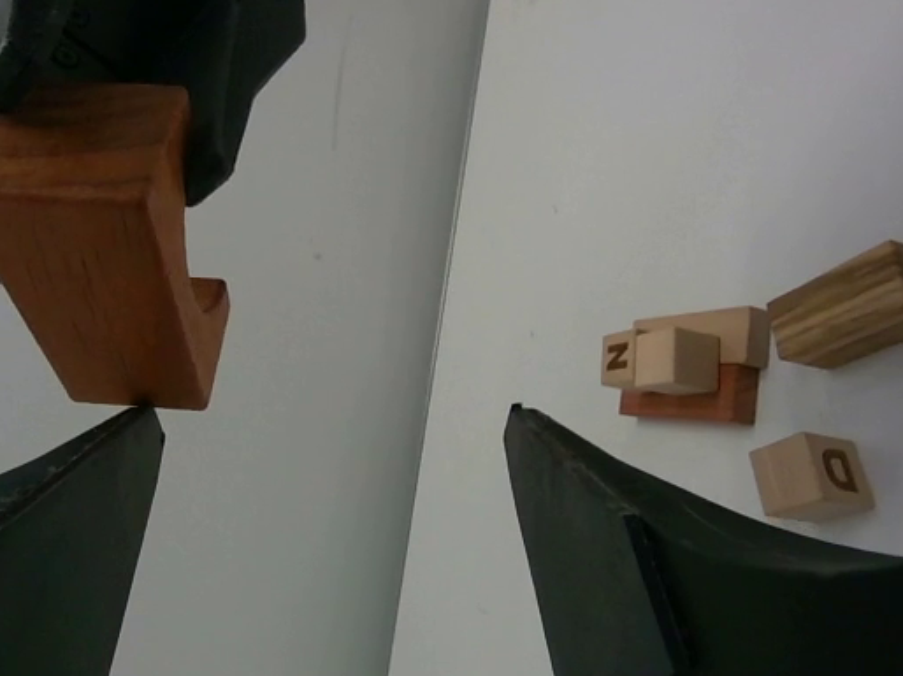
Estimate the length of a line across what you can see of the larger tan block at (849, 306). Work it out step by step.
True span ≈ 3.9 cm
Edge pixels: (834, 268), (868, 353)
Span in pixels = sqrt((868 - 834)^2 + (353 - 268)^2) = 92 px
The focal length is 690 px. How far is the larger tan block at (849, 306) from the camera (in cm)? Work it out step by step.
Depth = focal length * true span / span in pixels = 690 * 3.9 / 92 = 29.2 cm
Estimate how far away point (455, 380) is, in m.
0.700
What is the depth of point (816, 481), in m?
0.277
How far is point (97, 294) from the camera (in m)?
0.113
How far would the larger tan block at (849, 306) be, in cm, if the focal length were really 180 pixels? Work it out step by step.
Depth = focal length * true span / span in pixels = 180 * 3.9 / 92 = 7.6 cm
